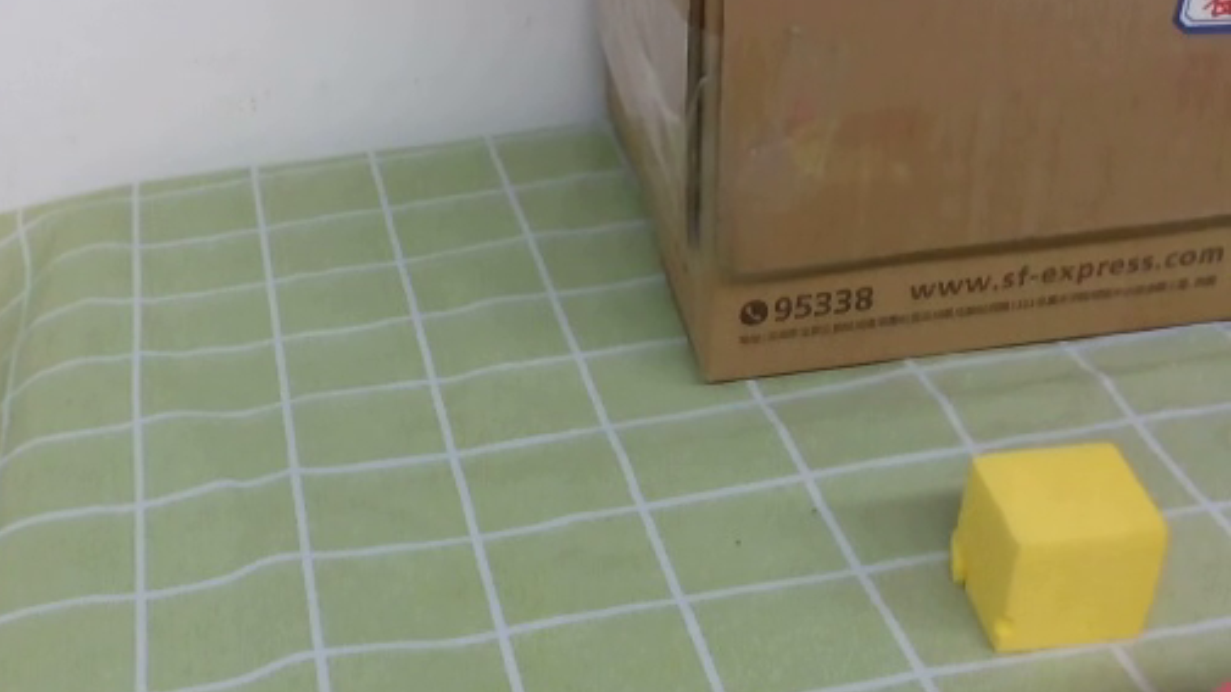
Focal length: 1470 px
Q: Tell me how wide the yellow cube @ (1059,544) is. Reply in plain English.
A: Somewhere near 5.2 cm.
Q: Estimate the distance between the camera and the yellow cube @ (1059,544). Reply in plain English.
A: The camera is 33.8 cm from the yellow cube @ (1059,544).
